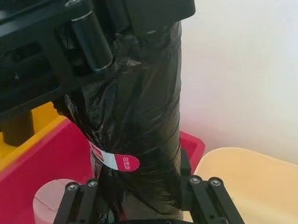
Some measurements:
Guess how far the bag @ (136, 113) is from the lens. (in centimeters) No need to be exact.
approx. 10 centimeters

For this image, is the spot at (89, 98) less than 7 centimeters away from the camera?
no

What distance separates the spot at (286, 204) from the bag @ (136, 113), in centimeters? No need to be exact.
approx. 33 centimeters

